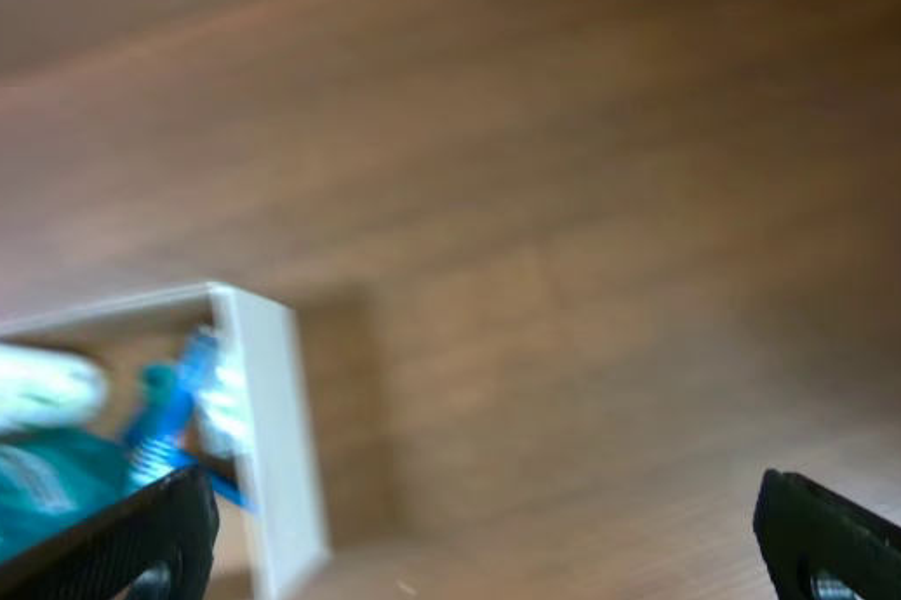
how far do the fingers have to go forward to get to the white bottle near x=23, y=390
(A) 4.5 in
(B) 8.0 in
(B) 8.0 in
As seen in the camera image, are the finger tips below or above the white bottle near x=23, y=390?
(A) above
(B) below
(B) below
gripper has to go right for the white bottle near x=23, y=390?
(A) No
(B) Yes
(A) No
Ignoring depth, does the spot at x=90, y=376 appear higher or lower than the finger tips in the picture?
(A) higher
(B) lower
(A) higher
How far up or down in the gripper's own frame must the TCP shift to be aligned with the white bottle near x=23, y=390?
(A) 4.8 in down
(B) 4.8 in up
(A) 4.8 in down
